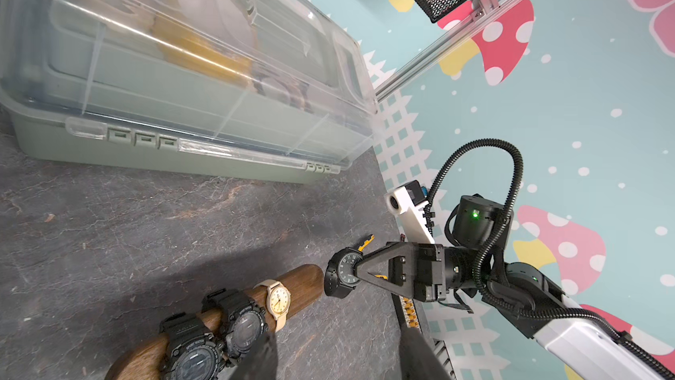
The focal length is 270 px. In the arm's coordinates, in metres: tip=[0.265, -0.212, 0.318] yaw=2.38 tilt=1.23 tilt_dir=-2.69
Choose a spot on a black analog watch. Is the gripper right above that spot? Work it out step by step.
Black analog watch: at (342, 274)
Going straight down, the gripper lands at: (153, 373)
Gap right in the picture ~ 0.166 m
Gap up in the picture ~ 0.104 m
Picture right, in the arm's axes = (cos(yaw), sin(yaw)) = (cos(2.38), sin(2.38)) = (-0.724, 0.690)
Picture up, in the arm's axes = (-sin(yaw), cos(yaw)) = (-0.690, -0.724)
Move = gap right * picture right + gap up * picture up = 0.166 * (-0.724, 0.690) + 0.104 * (-0.690, -0.724) = (-0.192, 0.039) m
Target = tip + move = (0.265, -0.212) + (-0.192, 0.039) = (0.073, -0.173) m
Distance to move = sqrt((-0.192)**2 + 0.039**2) = 0.196 m
Lined up (within 0.02 m)? 0.196 >= 0.02, so no
